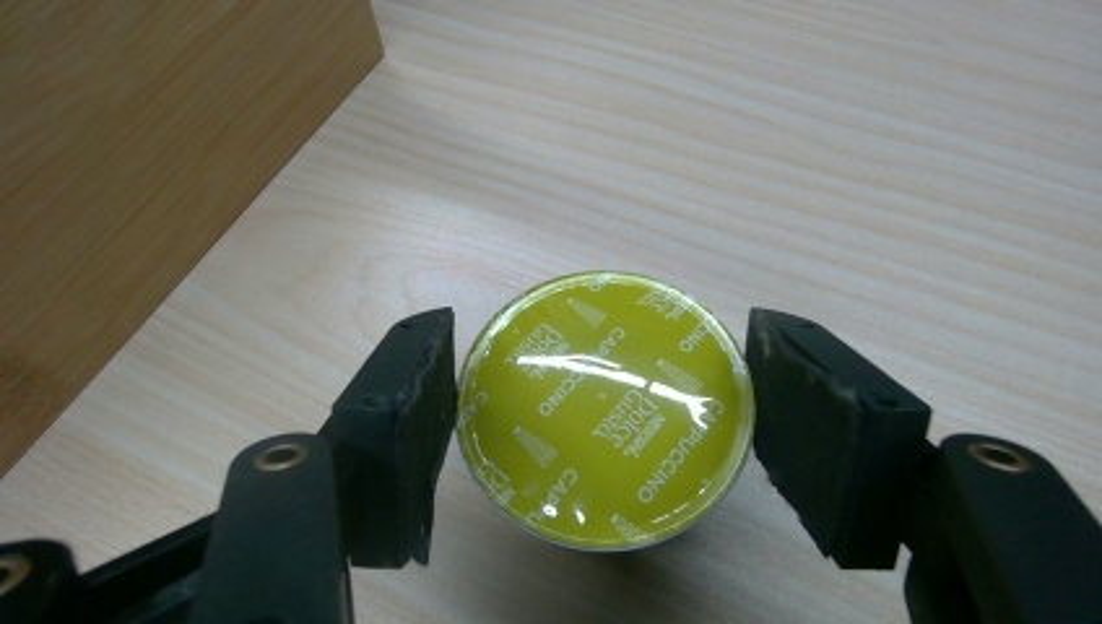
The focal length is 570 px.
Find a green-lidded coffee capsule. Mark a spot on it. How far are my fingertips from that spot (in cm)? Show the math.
Where the fingertips would meet: pixel (594, 354), depth ≈ 11.2 cm
Green-lidded coffee capsule: pixel (606, 391), depth ≈ 8.6 cm
Ahead = object depth − fingertip depth = 8.6 − 11.2 = -2.6 cm
Right of the fingertips ≈ 0.0 cm
Down from the fingertips ≈ 0.4 cm
Straight-line distance = √(ahead² + right² + down²) = √((-2.6)² + 0.0² + 0.4²) = 2.6 cm
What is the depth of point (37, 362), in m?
0.126
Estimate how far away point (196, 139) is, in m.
0.143
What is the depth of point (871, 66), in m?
0.202
